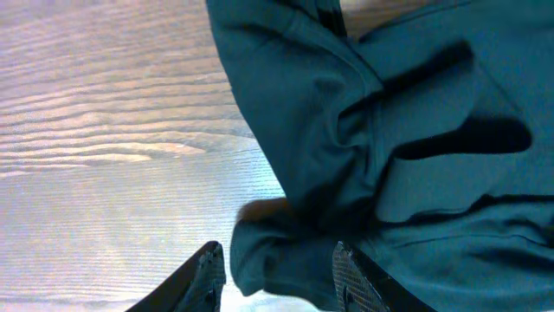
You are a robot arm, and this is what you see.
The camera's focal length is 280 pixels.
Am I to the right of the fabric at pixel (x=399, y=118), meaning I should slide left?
No
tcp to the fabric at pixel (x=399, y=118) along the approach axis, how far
Still 0.12 m.
